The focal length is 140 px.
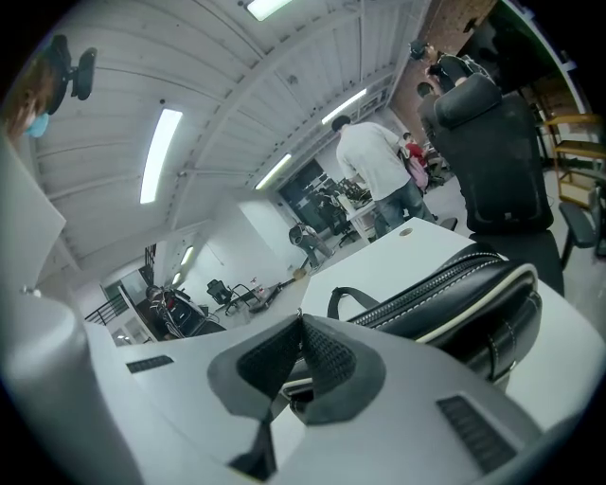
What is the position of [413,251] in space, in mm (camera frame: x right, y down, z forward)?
(343, 19, 379)

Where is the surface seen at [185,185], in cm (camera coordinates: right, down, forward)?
(-184.2, -94.5, 177.5)

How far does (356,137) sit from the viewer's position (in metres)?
1.031

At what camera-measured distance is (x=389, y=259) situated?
0.441 meters

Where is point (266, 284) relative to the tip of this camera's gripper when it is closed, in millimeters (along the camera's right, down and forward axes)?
(-945, 989, 3541)

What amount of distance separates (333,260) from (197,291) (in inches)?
213.78

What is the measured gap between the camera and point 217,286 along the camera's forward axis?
3.462m

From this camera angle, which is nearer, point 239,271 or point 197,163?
point 197,163

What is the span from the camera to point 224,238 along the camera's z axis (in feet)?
11.617

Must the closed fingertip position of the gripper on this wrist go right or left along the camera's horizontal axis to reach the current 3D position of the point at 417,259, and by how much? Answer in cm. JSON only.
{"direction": "right", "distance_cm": 33.3}

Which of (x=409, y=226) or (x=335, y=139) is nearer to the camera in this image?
(x=409, y=226)

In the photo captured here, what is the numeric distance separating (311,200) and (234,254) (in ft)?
9.535

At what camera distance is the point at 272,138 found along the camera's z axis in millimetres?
2552

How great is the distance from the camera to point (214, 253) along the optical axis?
3.866m

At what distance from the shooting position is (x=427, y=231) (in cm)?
39.4

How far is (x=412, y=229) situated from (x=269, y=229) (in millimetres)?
3367

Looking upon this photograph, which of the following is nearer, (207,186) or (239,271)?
(207,186)

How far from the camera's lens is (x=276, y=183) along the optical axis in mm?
4522

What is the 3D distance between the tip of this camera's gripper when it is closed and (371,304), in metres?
0.288

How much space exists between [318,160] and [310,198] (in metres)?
1.236

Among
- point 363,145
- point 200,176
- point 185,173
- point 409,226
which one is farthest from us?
point 200,176

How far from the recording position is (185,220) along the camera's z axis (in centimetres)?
275.4

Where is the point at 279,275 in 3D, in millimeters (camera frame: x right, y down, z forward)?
(-555, 731, 3422)

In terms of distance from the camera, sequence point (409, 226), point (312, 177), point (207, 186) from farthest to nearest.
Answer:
point (312, 177)
point (207, 186)
point (409, 226)

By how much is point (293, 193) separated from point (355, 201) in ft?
11.179

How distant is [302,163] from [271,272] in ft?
10.995

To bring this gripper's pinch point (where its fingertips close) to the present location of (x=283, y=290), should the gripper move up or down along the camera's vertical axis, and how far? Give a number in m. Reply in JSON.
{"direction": "down", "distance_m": 0.996}
